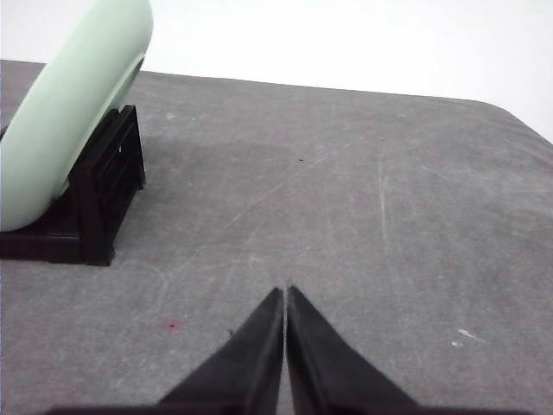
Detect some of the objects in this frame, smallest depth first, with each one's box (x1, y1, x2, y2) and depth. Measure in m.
pale green plate: [0, 0, 153, 232]; 0.206 m
black rack: [0, 105, 145, 265]; 0.266 m

